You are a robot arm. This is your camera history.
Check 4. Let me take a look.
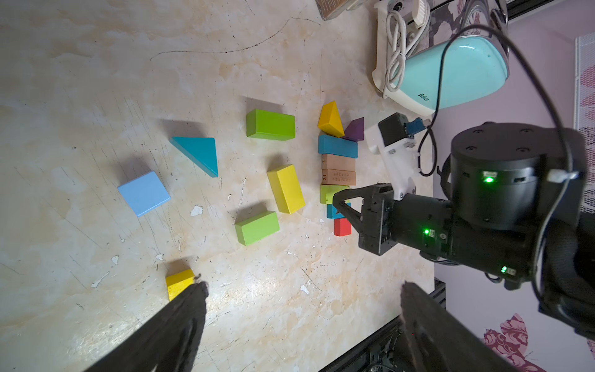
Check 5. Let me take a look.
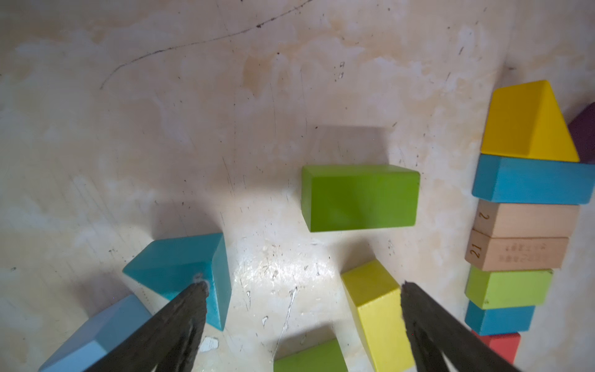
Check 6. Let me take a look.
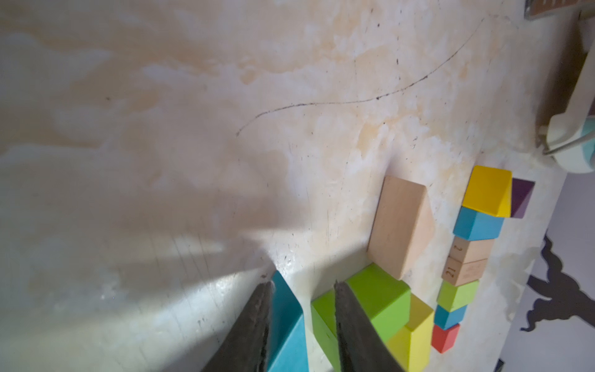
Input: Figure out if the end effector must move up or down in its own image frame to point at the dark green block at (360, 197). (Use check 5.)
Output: Camera frame says up.
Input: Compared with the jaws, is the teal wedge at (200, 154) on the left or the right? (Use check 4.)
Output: That's left.
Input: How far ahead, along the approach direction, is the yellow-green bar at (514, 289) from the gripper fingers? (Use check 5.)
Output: I'd say 4.4 cm.
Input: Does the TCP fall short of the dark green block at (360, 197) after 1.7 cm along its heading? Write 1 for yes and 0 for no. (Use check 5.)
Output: 1
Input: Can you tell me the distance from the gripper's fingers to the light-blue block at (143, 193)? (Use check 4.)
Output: 17.3 cm from the fingertips.
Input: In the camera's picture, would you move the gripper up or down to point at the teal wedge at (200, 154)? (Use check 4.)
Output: Nudge it up.
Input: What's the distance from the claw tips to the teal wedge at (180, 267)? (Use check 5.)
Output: Looks like 5.9 cm.
